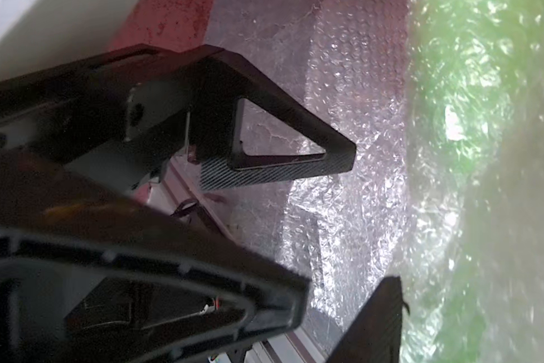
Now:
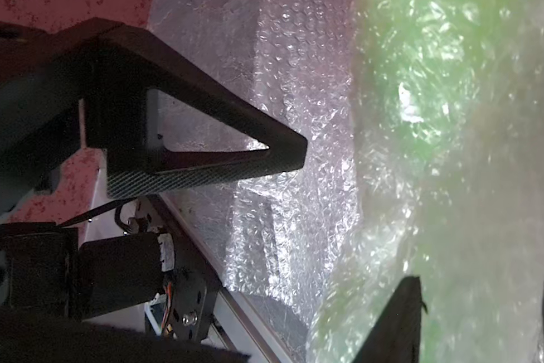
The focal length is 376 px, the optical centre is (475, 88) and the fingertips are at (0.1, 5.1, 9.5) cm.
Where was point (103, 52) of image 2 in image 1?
[211, 68]
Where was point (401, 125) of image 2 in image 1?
[447, 143]
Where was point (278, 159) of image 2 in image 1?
[333, 161]
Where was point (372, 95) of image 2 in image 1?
[423, 116]
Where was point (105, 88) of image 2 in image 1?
[208, 97]
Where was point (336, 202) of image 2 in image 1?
[379, 218]
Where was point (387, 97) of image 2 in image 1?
[436, 119]
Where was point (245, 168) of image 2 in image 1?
[306, 168]
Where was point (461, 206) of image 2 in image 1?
[498, 213]
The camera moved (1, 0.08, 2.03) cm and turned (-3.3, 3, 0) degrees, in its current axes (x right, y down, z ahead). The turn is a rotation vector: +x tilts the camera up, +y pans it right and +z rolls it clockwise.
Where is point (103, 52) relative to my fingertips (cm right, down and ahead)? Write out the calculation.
In image 1: (211, 68)
Lens distortion: small
Without the rotation = (211, 68) rotated by (3.3, -3, 0) degrees = (179, 45)
Disparity in x = 179 - 103 = 76 px
Pixels from centre = 179 - 475 = -296 px
Depth = (focal length · move right - pixels from centre · move ahead) / disparity = (376 · 1 - (-296) · 2.03) / 76 = (376 - (-600.88)) / 76 = 976.88 / 76 = 12.9 cm
Right of the camera = (x - centre x) · depth / focal length = (103 - 475) · 12.9 / 376 = -12.8 cm
Down from the camera = (y - centre y) · depth / focal length = (52 - 88) · 12.9 / 376 = -1.2 cm
From the fingertips = (right, down, depth) - fingertips = (-12.8, -1.2, 12.9) - (0.1, 5.1, 9.5) = (-12.9, -6.3, 3.4) cm
If I closed now, would that point be between the fingertips? no
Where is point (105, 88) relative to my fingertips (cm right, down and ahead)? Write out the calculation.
In image 1: (208, 97)
Lens distortion: small
Without the rotation = (208, 97) rotated by (3.3, -3, 0) degrees = (177, 75)
Disparity in x = 177 - 105 = 72 px
Pixels from centre = 177 - 475 = -298 px
Depth = (focal length · move right - pixels from centre · move ahead) / disparity = (376 · 1 - (-298) · 2.03) / 72 = (376 - (-604.94)) / 72 = 980.94 / 72 = 13.6 cm
Right of the camera = (x - centre x) · depth / focal length = (105 - 475) · 13.6 / 376 = -13.4 cm
Down from the camera = (y - centre y) · depth / focal length = (88 - 88) · 13.6 / 376 = 0.0 cm
From the fingertips = (right, down, depth) - fingertips = (-13.4, 0.0, 13.6) - (0.1, 5.1, 9.5) = (-13.5, -5.1, 4.1) cm
If I closed now, would that point be between the fingertips? no
